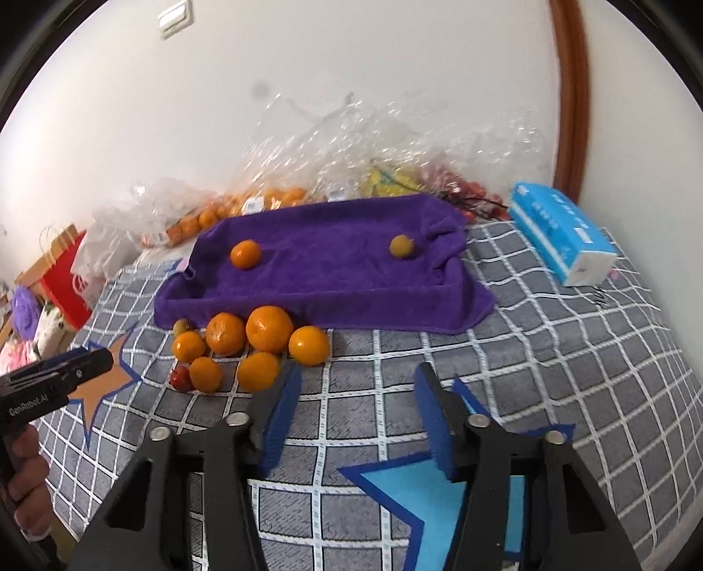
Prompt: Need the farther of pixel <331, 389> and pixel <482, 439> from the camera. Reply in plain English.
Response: Pixel <331, 389> sits farther back.

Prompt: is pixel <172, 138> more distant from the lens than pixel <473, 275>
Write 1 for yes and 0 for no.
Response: 1

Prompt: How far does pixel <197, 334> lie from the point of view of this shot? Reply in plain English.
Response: 9.4 inches from the camera.

